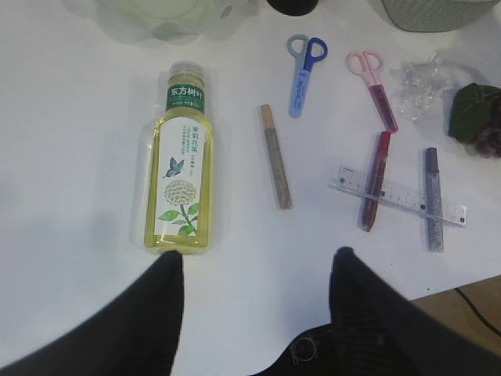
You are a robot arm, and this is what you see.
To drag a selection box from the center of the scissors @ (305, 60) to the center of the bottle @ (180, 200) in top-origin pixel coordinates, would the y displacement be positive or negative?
positive
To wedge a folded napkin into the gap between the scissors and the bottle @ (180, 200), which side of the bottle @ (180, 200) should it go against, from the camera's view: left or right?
right
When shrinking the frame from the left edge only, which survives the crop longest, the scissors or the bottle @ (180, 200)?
the scissors
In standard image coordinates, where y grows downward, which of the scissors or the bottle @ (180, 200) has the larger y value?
the bottle
